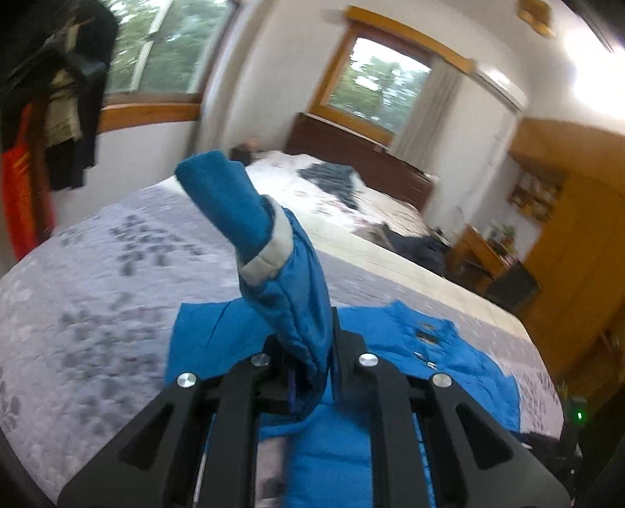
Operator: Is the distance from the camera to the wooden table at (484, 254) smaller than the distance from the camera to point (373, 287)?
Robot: No.
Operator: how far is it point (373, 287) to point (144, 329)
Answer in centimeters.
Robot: Close to 46.5 cm.
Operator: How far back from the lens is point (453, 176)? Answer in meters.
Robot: It's 2.503 m away.
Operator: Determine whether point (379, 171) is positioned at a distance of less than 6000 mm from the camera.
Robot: Yes.
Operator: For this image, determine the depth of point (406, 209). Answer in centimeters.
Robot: Roughly 239.4 cm from the viewpoint.
